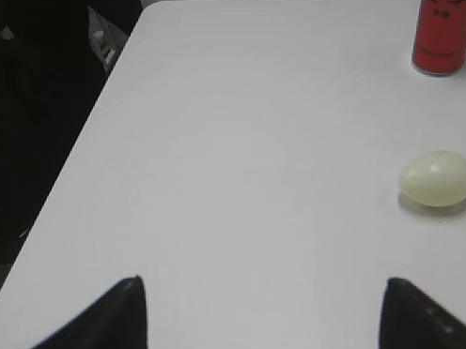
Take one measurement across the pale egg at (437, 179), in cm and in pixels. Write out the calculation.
Physical size ≈ 4.4 cm
Edges: (437, 151), (437, 207)
Size in pixels = 207 − 151 = 56 px
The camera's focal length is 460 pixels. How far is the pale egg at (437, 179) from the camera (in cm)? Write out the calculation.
Distance from the camera = focal length × physical size / size in pixels = 460 × 4.4 / 56 = 36.1 cm
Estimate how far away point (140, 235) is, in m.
0.391
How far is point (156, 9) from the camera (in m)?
0.635
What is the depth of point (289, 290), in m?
0.347
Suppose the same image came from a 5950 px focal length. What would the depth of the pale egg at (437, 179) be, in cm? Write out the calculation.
Distance from the camera = focal length × physical size / size in pixels = 5950 × 4.4 / 56 = 467.5 cm
